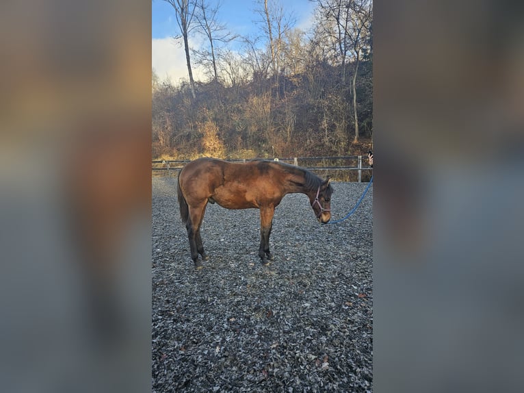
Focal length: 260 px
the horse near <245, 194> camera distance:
357.1 cm
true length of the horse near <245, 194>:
212.7 cm
